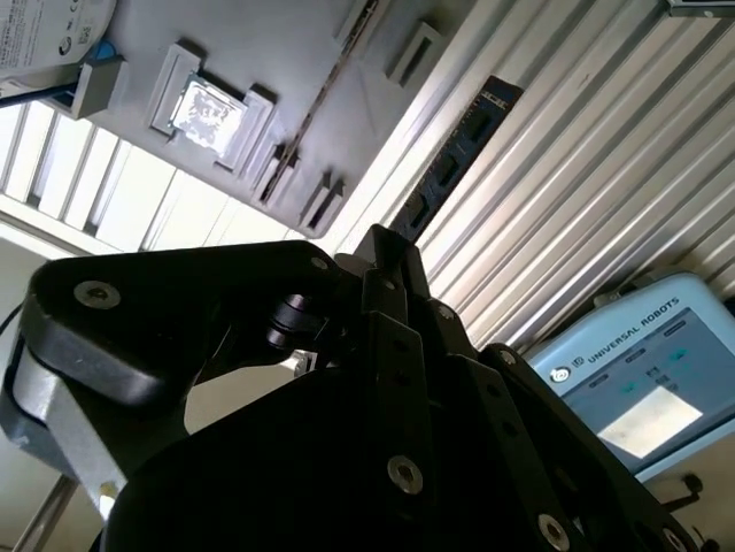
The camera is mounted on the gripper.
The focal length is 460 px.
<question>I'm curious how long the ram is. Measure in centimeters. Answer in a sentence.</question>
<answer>The physical length of the ram comes to roughly 5.6 cm.</answer>
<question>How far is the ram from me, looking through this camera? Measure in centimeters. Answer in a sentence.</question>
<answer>In camera coordinates, the ram has a depth of 14.2 cm.</answer>
